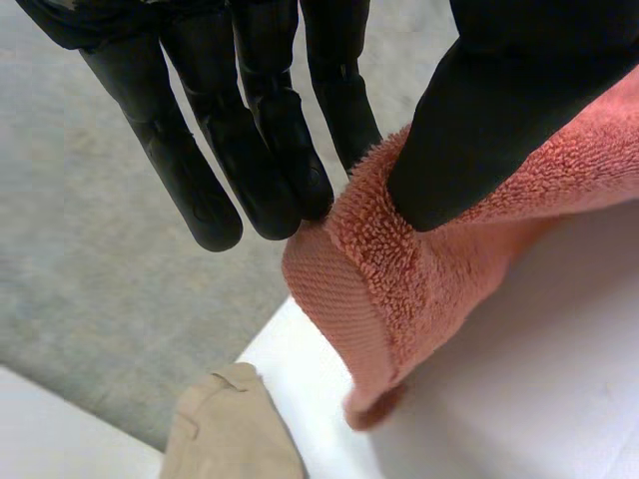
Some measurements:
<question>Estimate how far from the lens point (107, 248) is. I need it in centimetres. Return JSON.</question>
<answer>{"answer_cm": 59.7}</answer>
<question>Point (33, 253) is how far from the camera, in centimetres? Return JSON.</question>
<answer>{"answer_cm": 55.9}</answer>
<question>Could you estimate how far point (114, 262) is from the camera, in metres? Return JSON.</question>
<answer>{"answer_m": 0.603}</answer>
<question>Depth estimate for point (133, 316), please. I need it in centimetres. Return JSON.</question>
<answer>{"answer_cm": 62.3}</answer>
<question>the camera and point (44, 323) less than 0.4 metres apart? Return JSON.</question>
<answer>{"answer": false}</answer>
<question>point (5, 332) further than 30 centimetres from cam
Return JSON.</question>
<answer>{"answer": true}</answer>
